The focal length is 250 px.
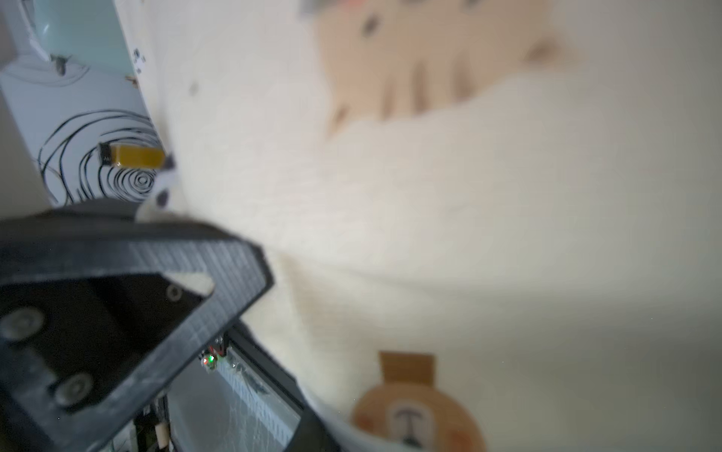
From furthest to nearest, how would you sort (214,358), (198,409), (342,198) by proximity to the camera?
(198,409) → (214,358) → (342,198)

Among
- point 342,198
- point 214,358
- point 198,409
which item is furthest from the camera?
point 198,409

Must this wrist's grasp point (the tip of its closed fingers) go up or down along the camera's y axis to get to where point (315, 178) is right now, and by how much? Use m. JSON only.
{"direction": "up", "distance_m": 0.059}

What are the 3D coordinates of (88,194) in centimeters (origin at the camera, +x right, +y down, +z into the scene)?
(-59.8, -6.6, 56.6)

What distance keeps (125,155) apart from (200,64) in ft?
2.00

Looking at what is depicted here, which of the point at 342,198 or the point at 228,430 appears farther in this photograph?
the point at 228,430

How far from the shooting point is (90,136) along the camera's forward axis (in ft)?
1.82

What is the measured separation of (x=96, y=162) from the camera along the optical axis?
56.7cm

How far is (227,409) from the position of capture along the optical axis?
473mm

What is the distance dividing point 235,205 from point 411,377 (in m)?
0.06

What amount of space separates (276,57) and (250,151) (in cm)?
1.8

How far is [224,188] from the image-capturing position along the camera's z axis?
0.06 metres

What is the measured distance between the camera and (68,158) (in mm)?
535

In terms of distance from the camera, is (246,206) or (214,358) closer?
(246,206)

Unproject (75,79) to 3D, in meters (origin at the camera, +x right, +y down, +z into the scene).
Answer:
(-0.587, -0.285, 0.528)

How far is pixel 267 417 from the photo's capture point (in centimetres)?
37.9

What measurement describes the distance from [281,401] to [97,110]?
691 millimetres

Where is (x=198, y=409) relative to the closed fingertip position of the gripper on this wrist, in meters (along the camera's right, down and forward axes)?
(-0.361, 0.343, 0.484)

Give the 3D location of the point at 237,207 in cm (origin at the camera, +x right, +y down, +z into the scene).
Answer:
(-2.8, -0.4, 6.0)

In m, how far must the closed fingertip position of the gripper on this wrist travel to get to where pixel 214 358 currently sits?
0.50

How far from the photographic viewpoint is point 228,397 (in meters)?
0.47

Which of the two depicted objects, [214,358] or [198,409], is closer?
[214,358]

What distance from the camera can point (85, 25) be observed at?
38.5 centimetres

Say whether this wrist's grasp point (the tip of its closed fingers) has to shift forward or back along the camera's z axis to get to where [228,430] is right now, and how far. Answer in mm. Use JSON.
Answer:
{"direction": "forward", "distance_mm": 385}

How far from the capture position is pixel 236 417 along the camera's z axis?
1.473 feet

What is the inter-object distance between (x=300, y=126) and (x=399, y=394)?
0.207ft
